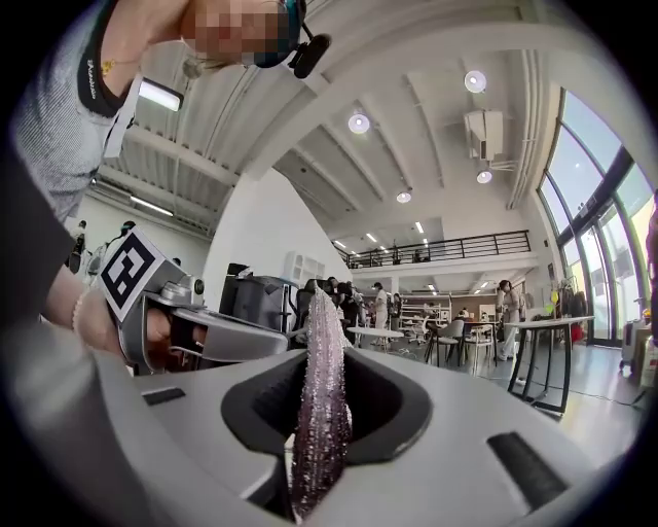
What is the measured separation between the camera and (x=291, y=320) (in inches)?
62.06

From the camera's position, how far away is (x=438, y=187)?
4.666m

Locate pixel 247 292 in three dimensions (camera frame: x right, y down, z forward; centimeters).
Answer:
(-86.2, 26.3, 145.9)

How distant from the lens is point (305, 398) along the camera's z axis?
0.069m

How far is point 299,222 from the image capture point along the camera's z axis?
3.431 m

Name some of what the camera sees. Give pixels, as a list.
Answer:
- silvery mesh scrub cloth [321,402]

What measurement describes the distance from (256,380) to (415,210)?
647.0 cm

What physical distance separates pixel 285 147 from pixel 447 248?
5.610 meters

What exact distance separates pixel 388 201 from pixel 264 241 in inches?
206.69

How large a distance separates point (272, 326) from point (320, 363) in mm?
1557

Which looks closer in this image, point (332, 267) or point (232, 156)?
point (232, 156)

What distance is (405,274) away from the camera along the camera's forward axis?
518.9 centimetres

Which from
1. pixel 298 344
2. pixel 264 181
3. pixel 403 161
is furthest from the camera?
pixel 403 161

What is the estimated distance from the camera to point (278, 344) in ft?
0.382

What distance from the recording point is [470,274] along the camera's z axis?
394.0 centimetres

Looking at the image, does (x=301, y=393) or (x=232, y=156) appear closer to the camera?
(x=301, y=393)

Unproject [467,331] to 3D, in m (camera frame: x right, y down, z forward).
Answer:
(2.267, 1.082, 1.981)

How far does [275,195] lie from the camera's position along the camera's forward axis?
288.6 centimetres
